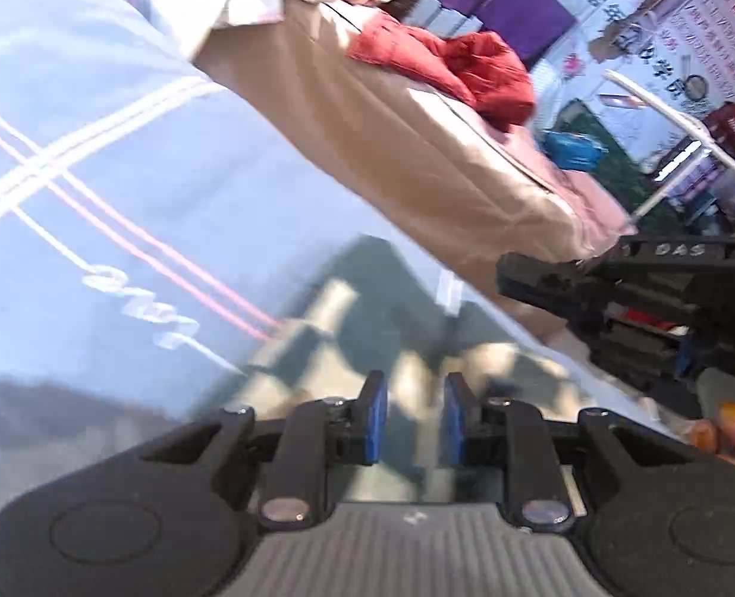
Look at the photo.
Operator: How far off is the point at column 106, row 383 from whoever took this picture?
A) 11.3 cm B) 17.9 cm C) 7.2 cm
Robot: B)
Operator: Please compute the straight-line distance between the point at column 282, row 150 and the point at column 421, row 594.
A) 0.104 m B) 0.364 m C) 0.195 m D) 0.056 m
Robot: B)
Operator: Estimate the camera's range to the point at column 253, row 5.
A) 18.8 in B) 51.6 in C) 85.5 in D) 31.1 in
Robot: D)
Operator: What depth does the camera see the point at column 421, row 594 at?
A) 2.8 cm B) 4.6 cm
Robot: B)
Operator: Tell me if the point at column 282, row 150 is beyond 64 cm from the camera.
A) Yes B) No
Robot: B)
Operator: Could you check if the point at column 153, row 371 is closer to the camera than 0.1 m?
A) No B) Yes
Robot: A)
